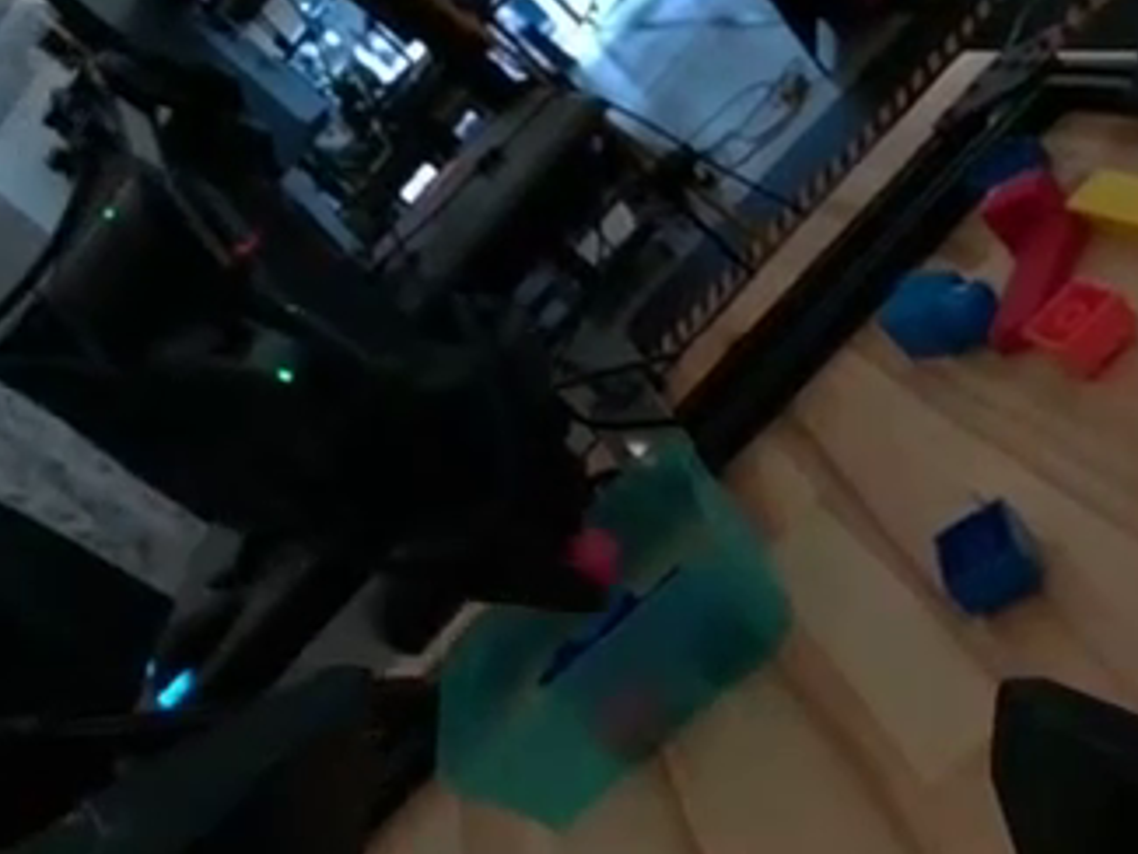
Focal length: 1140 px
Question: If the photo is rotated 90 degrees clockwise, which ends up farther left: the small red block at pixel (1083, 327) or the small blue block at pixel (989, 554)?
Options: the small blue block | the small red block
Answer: the small blue block

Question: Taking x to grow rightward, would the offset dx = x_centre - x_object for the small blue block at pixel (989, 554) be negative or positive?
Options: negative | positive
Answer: negative

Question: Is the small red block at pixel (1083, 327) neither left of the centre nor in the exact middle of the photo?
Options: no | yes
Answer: yes

